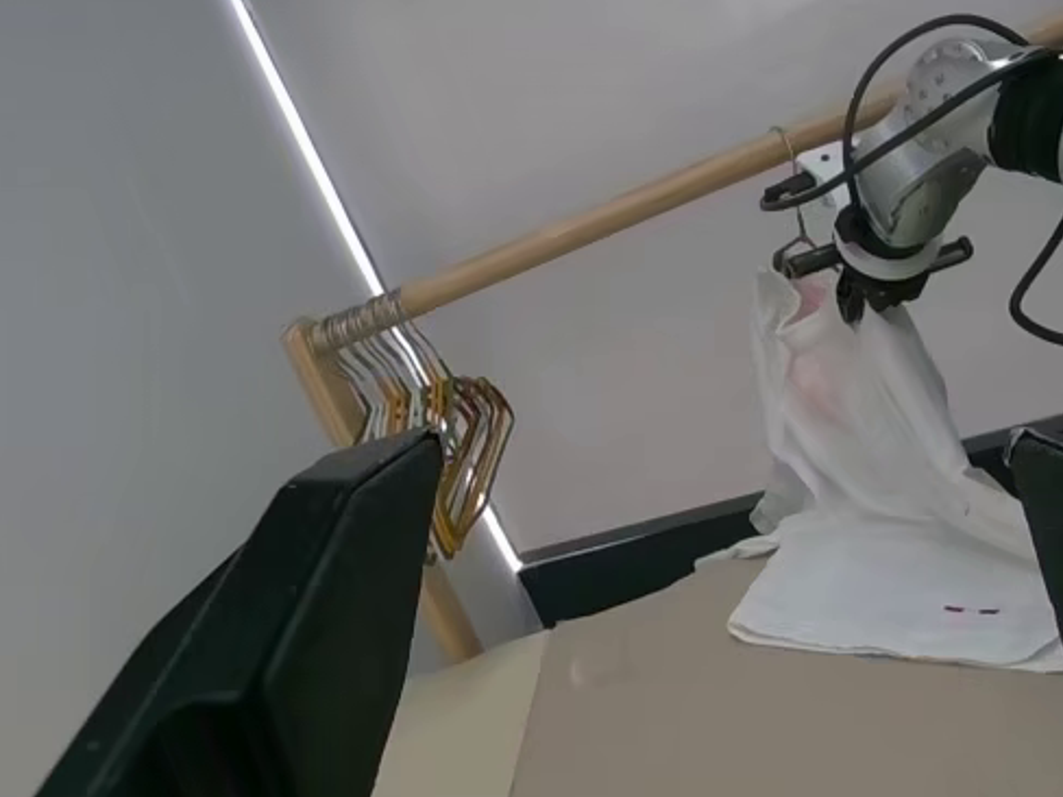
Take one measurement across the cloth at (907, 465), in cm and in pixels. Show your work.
Actual size ≈ 21.5 cm
Endpoints: (891, 655), (919, 340)
Size in pixels = √((919 − 891)² + (655 − 340)²) = 316 px
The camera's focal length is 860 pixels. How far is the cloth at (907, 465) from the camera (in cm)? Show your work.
Distance = focal length × actual size ÷ size in pixels = 860 × 21.5 ÷ 316 = 58.5 cm
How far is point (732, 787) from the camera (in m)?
0.465
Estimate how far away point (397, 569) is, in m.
0.086
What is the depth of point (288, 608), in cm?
6.6
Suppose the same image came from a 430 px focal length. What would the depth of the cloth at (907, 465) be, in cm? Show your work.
Distance = focal length × actual size ÷ size in pixels = 430 × 21.5 ÷ 316 = 29.3 cm
